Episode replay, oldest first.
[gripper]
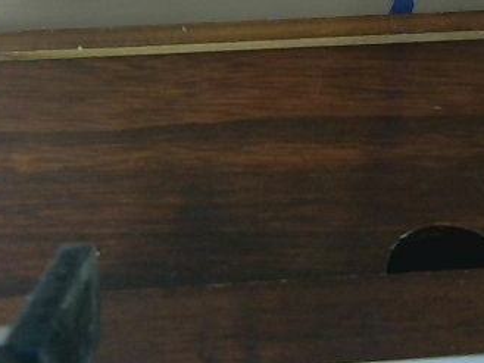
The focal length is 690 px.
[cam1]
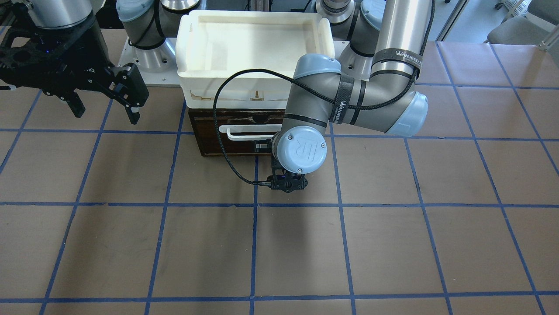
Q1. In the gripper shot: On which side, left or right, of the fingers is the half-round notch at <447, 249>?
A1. right

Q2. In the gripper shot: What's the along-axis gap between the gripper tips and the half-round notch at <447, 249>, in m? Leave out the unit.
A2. 0.045

